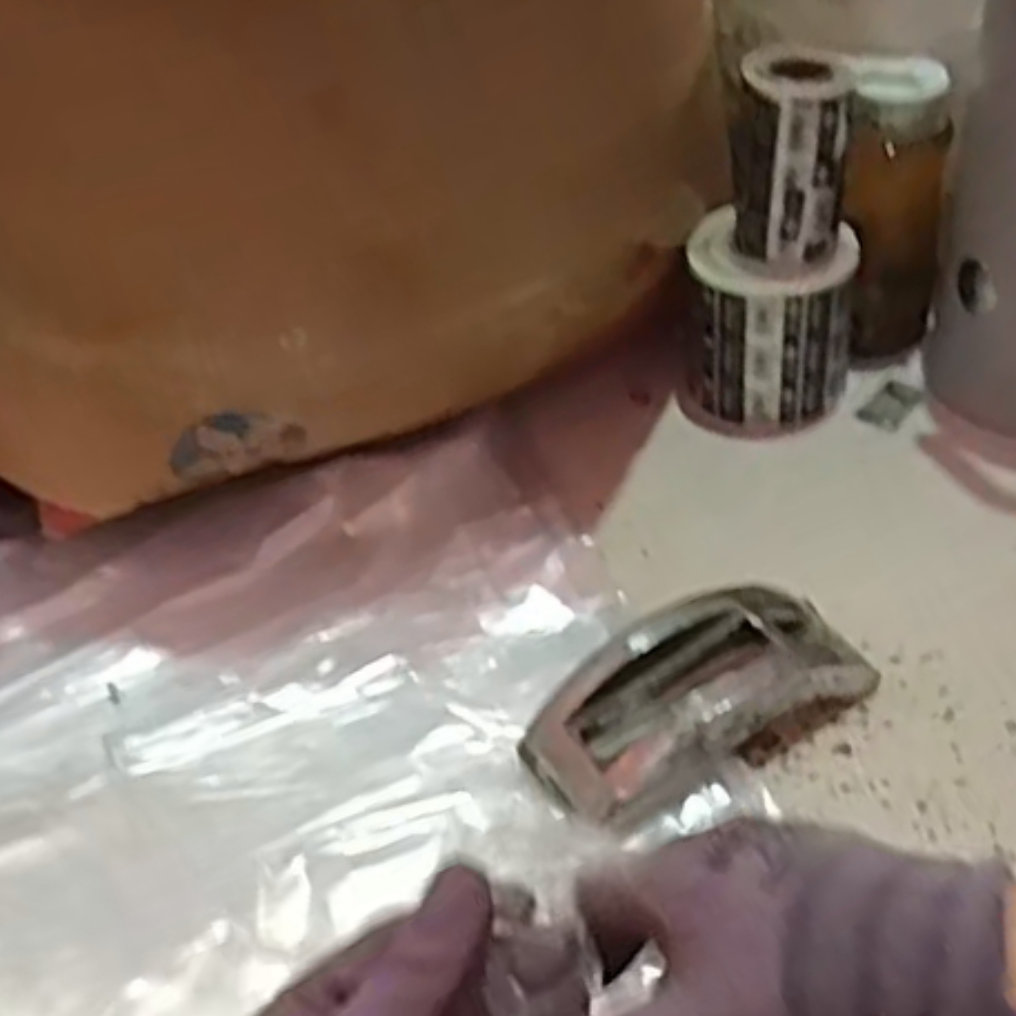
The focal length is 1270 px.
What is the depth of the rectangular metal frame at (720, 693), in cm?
66.1
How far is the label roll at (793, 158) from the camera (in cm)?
78.4
